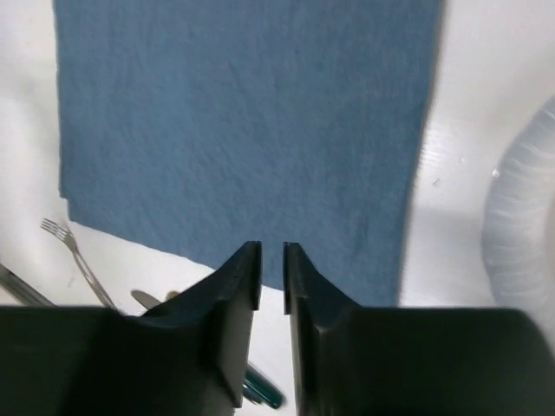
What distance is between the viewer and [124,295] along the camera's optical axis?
0.462m

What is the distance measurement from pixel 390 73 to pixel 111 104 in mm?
334

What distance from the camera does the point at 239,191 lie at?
0.329m

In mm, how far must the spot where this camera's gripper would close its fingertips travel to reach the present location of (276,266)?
172

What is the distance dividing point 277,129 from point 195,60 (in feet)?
0.384

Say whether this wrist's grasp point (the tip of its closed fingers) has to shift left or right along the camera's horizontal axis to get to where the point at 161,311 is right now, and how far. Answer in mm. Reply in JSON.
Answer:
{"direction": "left", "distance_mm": 22}

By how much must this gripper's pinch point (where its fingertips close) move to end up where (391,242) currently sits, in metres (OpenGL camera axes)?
(0.087, -0.009, -0.110)

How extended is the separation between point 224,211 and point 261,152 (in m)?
0.075

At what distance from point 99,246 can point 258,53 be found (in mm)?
357

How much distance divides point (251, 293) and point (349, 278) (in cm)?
16.9

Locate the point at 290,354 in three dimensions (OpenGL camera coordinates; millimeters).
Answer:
(5, -145, -328)

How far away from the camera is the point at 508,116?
21.0 centimetres

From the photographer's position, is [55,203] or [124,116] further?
[55,203]

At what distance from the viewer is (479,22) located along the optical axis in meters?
0.211

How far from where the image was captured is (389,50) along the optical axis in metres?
0.239

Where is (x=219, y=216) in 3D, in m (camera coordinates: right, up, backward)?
(-0.067, -0.011, -0.347)

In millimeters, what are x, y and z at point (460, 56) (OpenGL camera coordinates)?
(114, 97, -219)

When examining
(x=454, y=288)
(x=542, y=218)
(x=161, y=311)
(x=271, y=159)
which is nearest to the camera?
(x=161, y=311)

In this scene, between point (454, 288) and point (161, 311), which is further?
point (454, 288)

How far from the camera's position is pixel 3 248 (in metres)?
0.655

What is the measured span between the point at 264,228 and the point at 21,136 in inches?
19.39

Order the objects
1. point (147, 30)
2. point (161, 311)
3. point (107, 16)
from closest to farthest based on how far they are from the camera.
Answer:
point (161, 311), point (147, 30), point (107, 16)

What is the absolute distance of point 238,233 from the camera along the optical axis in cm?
33.7

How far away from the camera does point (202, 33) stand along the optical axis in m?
0.322

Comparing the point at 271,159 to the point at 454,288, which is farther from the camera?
the point at 271,159

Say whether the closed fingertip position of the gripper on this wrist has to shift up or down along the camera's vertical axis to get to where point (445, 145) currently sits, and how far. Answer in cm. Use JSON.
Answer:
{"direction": "up", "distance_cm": 6.0}

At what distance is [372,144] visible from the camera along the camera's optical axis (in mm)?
256
